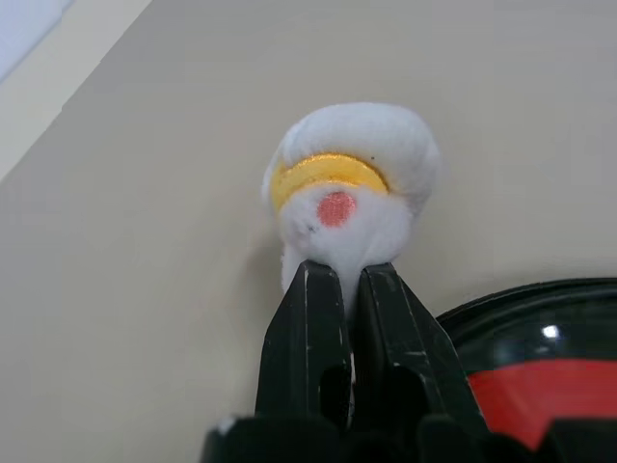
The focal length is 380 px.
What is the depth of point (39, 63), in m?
0.345
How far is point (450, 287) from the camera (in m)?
0.126
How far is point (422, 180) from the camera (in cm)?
9.4
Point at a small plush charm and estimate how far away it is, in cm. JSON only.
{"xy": [352, 171], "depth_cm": 9.0}
